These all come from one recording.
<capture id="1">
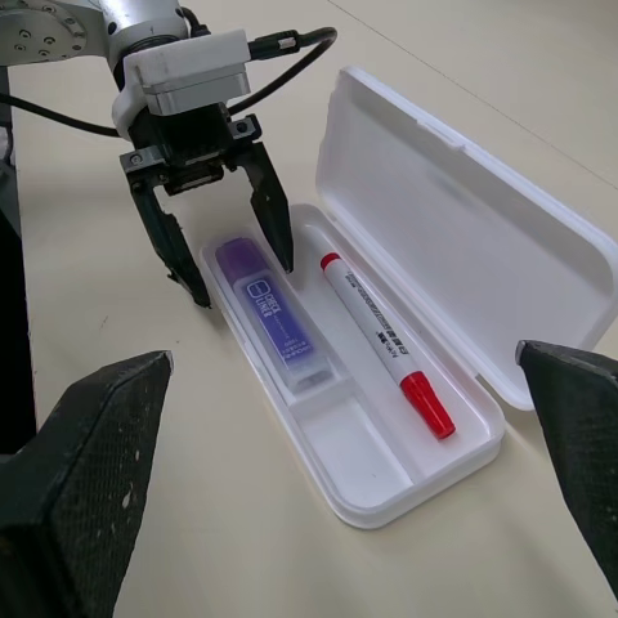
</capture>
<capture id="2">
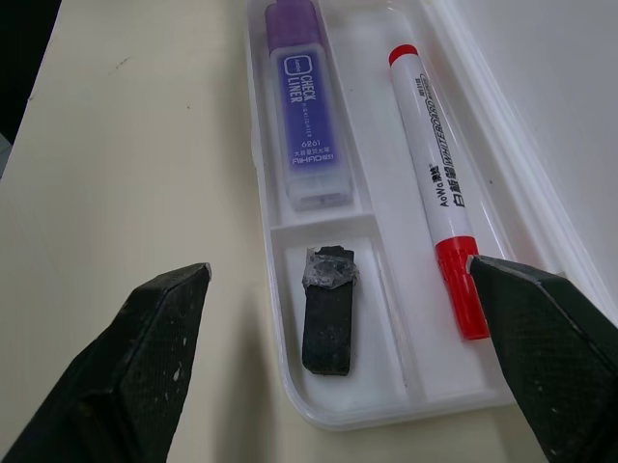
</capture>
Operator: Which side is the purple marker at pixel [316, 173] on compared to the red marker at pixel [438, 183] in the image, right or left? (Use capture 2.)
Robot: left
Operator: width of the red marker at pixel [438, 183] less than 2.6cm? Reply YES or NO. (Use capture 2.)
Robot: YES
